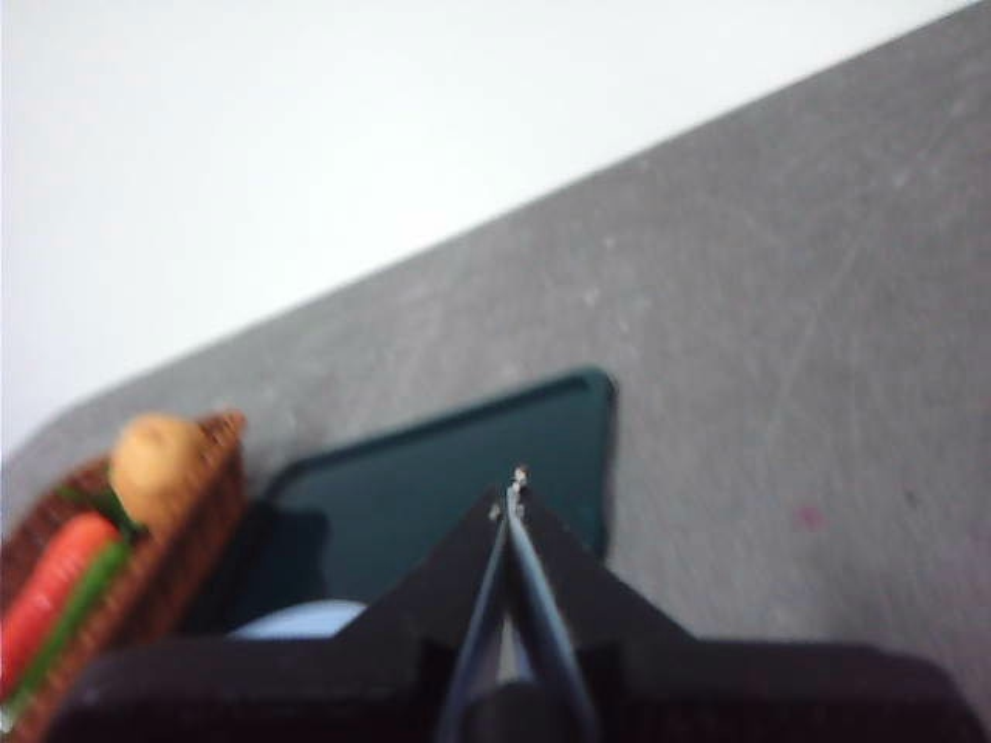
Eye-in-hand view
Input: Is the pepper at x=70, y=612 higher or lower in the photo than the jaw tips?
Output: lower
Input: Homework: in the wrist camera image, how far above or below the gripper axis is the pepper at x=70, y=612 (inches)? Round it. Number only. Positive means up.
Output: -9
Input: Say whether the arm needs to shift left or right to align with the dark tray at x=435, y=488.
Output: left
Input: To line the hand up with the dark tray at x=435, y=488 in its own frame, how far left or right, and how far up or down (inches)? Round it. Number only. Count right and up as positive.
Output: [-2, -5]
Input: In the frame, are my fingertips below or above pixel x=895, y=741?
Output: above
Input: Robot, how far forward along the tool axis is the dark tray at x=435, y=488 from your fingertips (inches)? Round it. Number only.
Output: 10
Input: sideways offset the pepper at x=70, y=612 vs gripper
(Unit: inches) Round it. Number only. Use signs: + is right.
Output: -11
